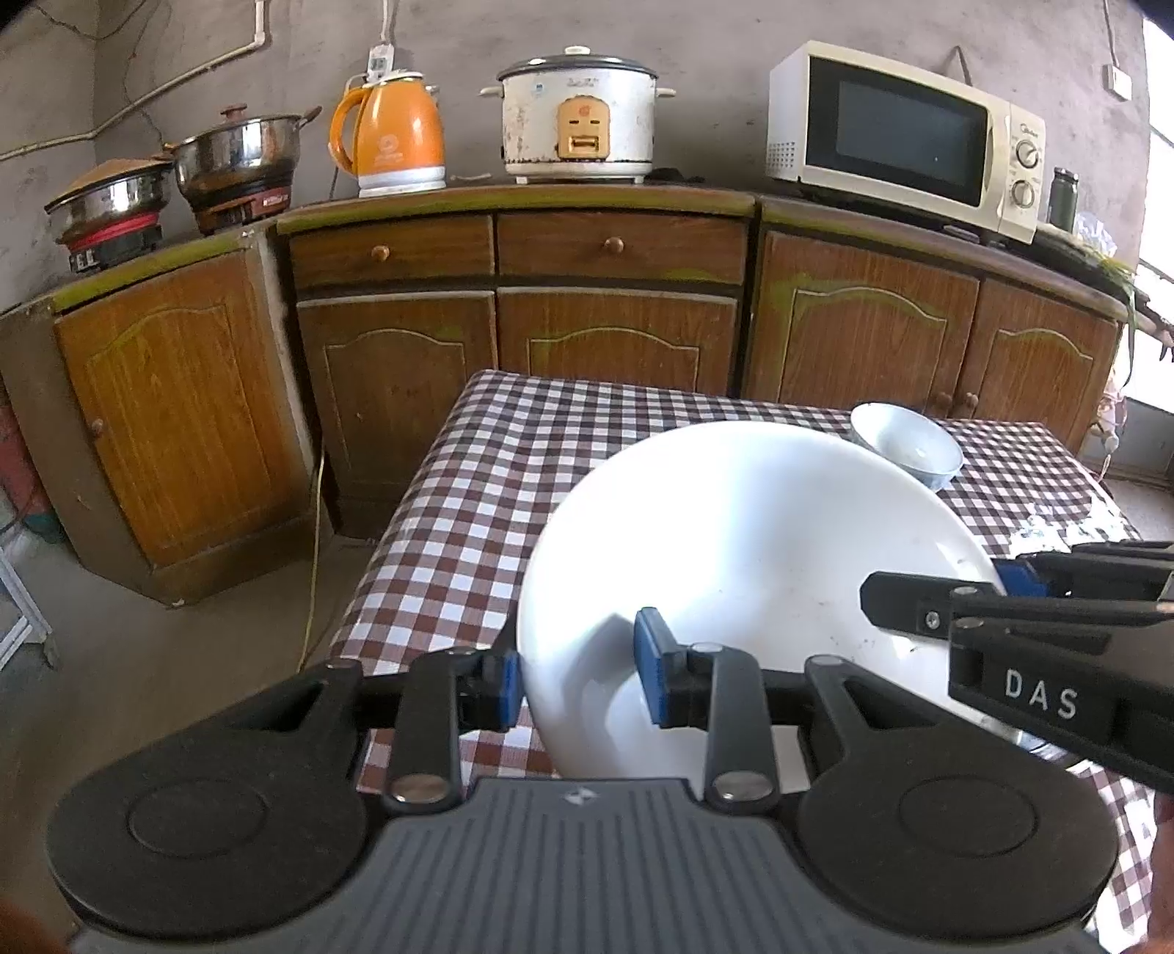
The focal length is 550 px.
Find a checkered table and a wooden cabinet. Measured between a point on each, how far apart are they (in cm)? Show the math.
Checkered table: pixel (470, 500), depth ≈ 47.7 cm
Wooden cabinet: pixel (617, 331), depth ≈ 80.0 cm
Difference in the image plane ≈ 29.5 cm
Depth difference = 80.0 − 47.7 = 32.3 cm
Straight-line distance = √(difference in the image plane² + depth difference²) = √(29.5² + 32.3²) = 43.7 cm
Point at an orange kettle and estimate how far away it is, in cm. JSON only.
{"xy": [393, 136], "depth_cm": 73.6}
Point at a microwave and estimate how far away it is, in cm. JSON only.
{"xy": [910, 140], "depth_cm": 60.3}
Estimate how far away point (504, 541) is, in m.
0.442
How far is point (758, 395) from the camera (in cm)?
81.8
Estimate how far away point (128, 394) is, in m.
0.670
